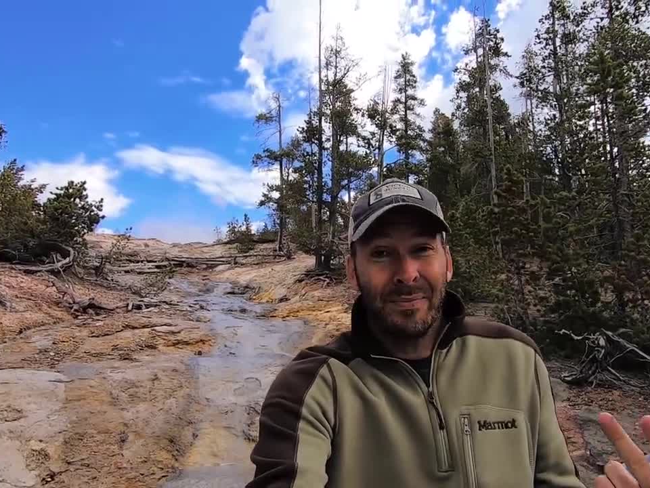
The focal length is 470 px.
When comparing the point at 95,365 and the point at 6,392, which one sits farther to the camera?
the point at 95,365

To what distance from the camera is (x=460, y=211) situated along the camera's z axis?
36.0ft

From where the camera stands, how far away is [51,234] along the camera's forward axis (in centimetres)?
1320

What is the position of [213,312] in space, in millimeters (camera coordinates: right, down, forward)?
(-2652, 1633, 11522)

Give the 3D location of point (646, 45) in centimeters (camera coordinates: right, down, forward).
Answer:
(987, -607, 1397)

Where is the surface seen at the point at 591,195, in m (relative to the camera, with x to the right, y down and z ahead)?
(4.59, -0.83, 7.89)

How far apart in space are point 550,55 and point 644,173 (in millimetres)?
15771

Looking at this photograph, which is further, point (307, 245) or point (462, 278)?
point (307, 245)

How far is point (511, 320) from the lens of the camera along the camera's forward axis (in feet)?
25.0

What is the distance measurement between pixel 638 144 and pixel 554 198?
168 cm

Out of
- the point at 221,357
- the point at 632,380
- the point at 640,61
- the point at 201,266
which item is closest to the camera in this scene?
the point at 632,380

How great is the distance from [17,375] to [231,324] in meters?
4.55

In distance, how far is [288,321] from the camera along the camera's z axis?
35.2ft

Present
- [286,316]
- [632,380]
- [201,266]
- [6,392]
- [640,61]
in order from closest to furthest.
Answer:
1. [6,392]
2. [632,380]
3. [286,316]
4. [640,61]
5. [201,266]

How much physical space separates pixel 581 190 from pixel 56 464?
8478 millimetres

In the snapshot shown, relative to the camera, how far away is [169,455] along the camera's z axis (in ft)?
14.1

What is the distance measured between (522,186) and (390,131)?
15.3 m

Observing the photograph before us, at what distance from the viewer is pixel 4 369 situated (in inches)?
231

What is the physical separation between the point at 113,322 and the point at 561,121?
1738cm

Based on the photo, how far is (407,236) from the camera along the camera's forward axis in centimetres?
175

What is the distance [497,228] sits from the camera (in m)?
7.52

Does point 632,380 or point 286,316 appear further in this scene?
point 286,316

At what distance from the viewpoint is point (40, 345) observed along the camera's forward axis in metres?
7.15
